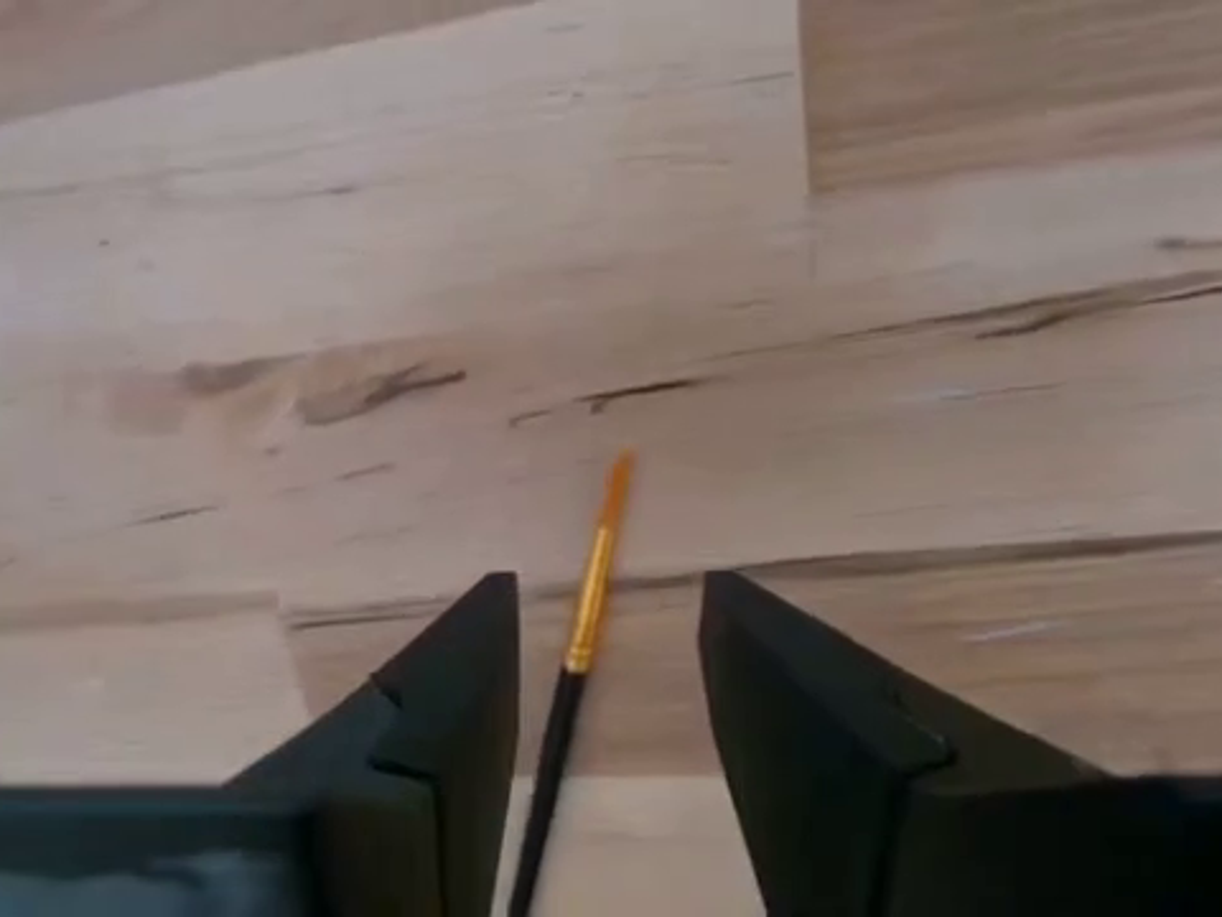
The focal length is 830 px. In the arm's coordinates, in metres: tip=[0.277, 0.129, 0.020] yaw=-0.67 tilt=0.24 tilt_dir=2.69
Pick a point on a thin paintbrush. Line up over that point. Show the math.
Thin paintbrush: pixel (594, 592)
Spot straight below the gripper: (647, 507)
Offset right in the picture ≈ -0.008 m
Offset up in the picture ≈ -0.017 m
Picture right, in the arm's axes = (cos(yaw), sin(yaw)) = (cos(-0.67), sin(-0.67)) = (0.784, -0.621)
Picture up, in the arm's axes = (-sin(yaw), cos(yaw)) = (0.621, 0.784)
Move = offset right · picture right + offset up · picture up = -0.008 · (0.784, -0.621) + (-0.017) · (0.621, 0.784) = (-0.017, -0.008) m
Target = tip + move = (0.277, 0.129) + (-0.017, -0.008) = (0.260, 0.121) m
Length of the move = √((-0.017)² + (-0.008)²) = 0.019 m
Lined up before moving (within 0.02 m)? 0.019 < 0.02, so yes
